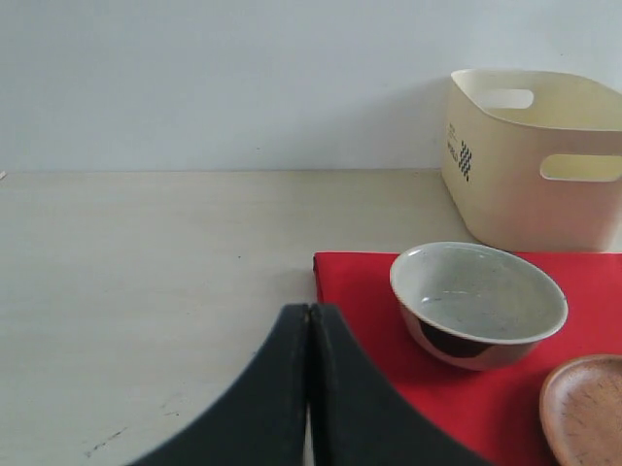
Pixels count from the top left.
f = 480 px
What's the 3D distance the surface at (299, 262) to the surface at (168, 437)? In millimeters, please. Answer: ~210 mm
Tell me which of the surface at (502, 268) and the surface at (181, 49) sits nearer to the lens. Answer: The surface at (502, 268)
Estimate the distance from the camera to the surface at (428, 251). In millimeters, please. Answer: ~394 mm
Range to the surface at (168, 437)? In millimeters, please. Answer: ~312 mm
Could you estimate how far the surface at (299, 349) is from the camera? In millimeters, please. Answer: ~92 mm
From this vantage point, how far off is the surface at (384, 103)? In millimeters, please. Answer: ~628 mm
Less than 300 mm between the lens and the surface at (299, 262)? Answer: Nope
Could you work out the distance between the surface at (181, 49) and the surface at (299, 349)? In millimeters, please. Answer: ~560 mm
